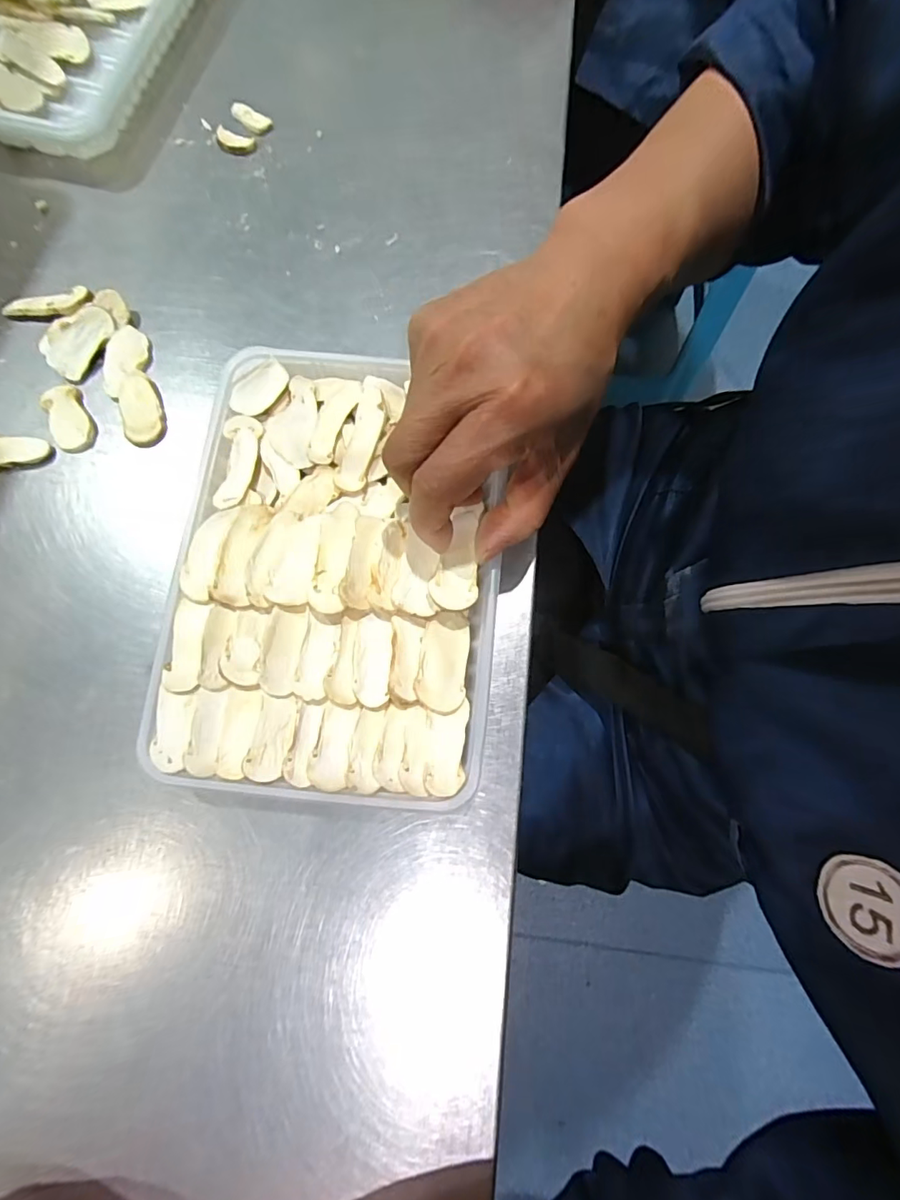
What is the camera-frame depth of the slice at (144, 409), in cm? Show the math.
Edges: (133, 371), (150, 447)
Actual size across the line of sight ~ 4.6 cm
Size in pixels = sqrt((150 - 133)**2 + (447 - 371)**2) = 78 px
Focal length ~ 500 px
Distance = focal length * actual size / size in pixels = 500 * 4.6 / 78 = 29.5 cm
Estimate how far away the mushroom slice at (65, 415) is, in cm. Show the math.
Edges: (59, 385), (80, 452)
Actual size across the line of sight ~ 4.2 cm
Size in pixels = sqrt((80 - 59)**2 + (452 - 385)**2) = 70 px
Distance = focal length * actual size / size in pixels = 500 * 4.2 / 70 = 30.0 cm
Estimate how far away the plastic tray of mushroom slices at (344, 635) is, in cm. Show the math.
Edges: (318, 352), (318, 800)
Actual size across the line of sight ~ 23.2 cm
Size in pixels = 800 - 352 = 448 px
Distance = focal length * actual size / size in pixels = 500 * 23.2 / 448 = 25.9 cm
